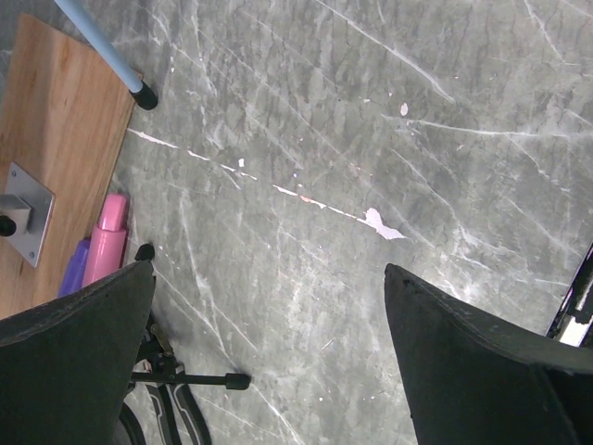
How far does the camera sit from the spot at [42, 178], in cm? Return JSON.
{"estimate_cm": 46.8}
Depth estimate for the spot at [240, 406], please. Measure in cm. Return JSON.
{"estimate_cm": 36.5}
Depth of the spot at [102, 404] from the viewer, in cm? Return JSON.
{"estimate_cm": 10.6}
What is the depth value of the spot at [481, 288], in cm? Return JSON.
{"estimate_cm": 26.7}
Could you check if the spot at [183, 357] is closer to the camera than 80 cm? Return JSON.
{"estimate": true}
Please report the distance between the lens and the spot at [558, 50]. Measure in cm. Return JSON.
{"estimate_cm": 24.1}
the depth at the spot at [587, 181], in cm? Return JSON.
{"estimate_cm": 23.8}
